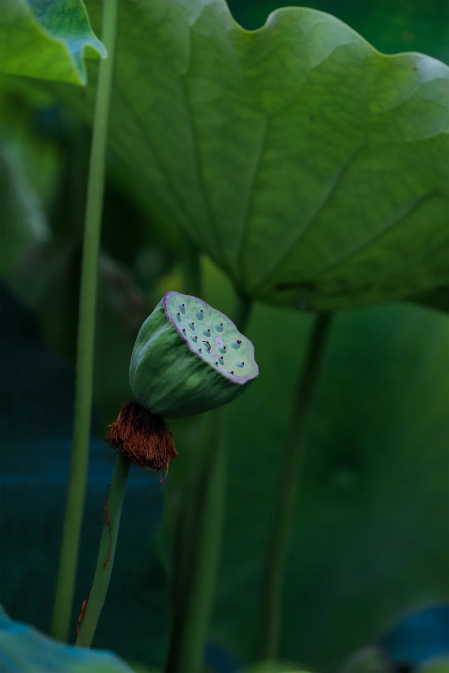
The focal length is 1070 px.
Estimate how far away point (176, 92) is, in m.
1.011
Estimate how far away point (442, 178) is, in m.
0.973
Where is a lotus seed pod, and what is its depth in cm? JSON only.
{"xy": [188, 359], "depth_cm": 73.3}
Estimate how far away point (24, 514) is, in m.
1.101
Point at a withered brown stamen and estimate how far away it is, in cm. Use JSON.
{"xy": [142, 437], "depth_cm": 75.8}
